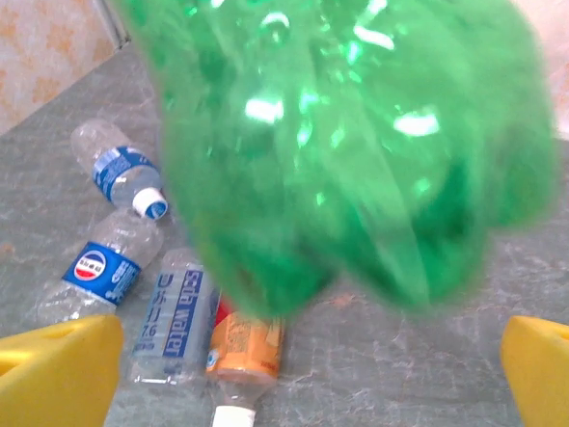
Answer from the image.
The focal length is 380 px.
To find the white cap at [149, 202] in a copy of this photo flipped top-to-bottom, should you look on the left or right? Left
The blue-labelled bottle at [125, 175] would fall on which page of a book spread, left or right, if the image is printed mirrored? Right
